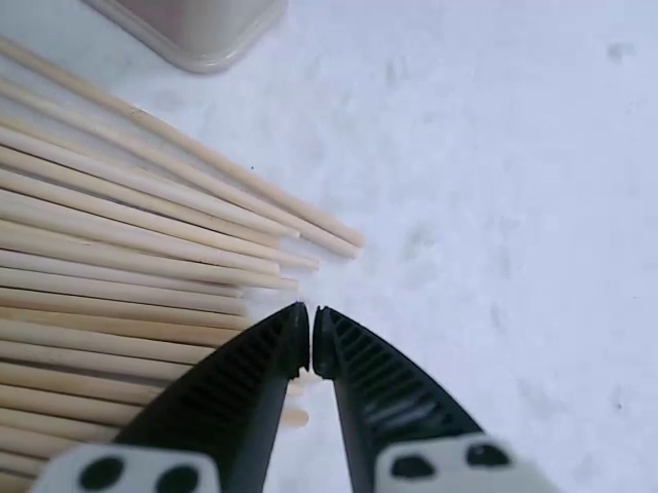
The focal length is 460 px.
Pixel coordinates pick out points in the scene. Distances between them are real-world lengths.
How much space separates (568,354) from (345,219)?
4.51 inches

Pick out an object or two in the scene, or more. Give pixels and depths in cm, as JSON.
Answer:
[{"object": "basket", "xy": [194, 25], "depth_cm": 17.4}, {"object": "chopsticks", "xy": [123, 256], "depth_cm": 16.6}]

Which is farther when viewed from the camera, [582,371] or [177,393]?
[582,371]

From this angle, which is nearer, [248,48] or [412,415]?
[412,415]

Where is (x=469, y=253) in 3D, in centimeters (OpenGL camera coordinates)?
(5.8, -0.3, -20.7)

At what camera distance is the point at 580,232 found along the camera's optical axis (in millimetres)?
228

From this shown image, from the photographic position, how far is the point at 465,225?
211 millimetres

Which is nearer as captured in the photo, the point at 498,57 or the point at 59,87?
the point at 59,87

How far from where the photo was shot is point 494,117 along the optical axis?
237 millimetres

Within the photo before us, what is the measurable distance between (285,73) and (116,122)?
0.246ft

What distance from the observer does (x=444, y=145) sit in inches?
8.75

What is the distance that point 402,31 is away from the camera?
0.781ft

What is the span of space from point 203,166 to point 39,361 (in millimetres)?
87

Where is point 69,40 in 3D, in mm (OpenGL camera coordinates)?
(-108, 83, -186)

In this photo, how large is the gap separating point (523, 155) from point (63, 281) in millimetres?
210

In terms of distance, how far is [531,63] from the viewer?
257mm

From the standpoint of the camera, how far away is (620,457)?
0.196 meters

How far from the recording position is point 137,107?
0.184 m
